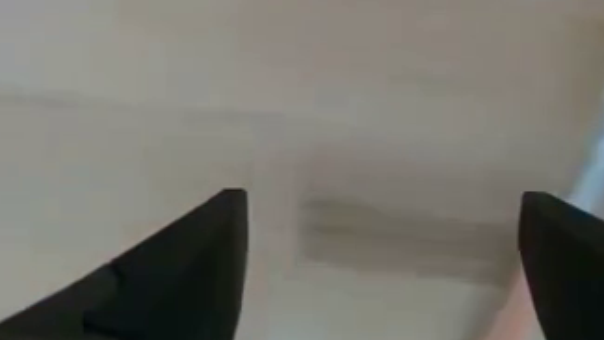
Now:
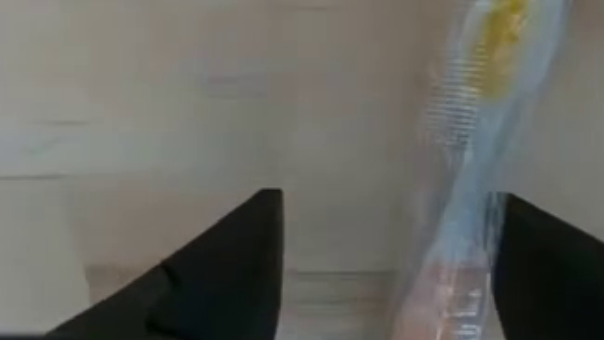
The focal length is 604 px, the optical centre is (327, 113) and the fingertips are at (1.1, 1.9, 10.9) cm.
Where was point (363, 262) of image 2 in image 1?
[501, 218]
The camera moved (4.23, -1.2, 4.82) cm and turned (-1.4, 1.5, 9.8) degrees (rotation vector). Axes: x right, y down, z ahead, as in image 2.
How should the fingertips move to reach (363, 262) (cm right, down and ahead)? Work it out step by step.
Match in image 1: (501, 218)
Lens distortion: small
With the camera's turn undone = (501, 218) rotated by (1.4, -1.5, -9.8) degrees = (497, 173)
Disparity in x = 497 - 363 = 134 px
Pixels from centre = 497 - 327 = 170 px
Depth = (focal length * move right - pixels from centre * move ahead) / disparity = (604 * 4.23 - 170 * 4.82) / 134 = (2554.92 - 819.4) / 134 = 1735.52 / 134 = 13.0 cm
Right of the camera = (x - centre x) * depth / focal length = (363 - 327) * 13.0 / 604 = 0.8 cm
Down from the camera = (y - centre y) * depth / focal length = (262 - 113) * 13.0 / 604 = 3.2 cm
From the fingertips = (right, down, depth) - fingertips = (0.8, 3.2, 13.0) - (1.1, 1.9, 10.9) = (-0.3, 1.3, 2.1) cm
Would the fingertips close on that exact spot? no
